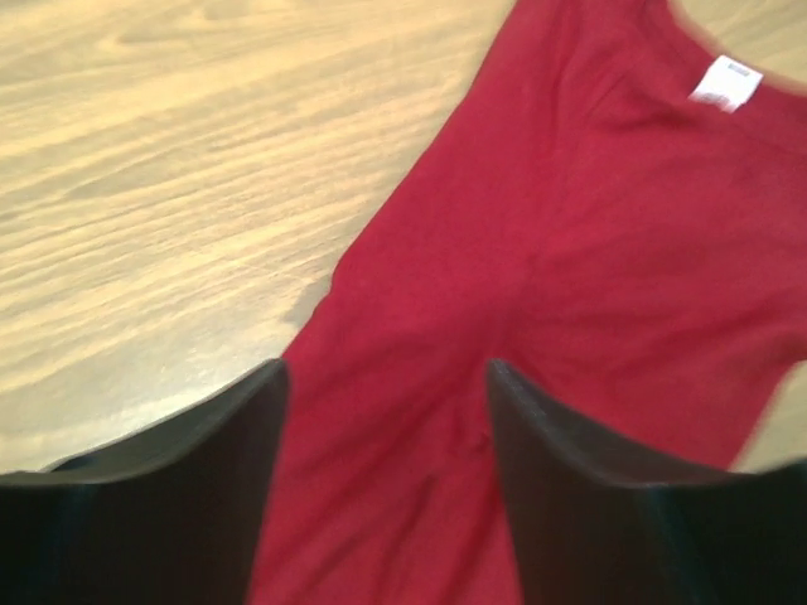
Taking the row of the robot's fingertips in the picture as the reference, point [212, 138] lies above it.
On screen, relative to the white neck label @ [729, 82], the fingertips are lower.
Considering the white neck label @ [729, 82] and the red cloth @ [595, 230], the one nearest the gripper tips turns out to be the red cloth.
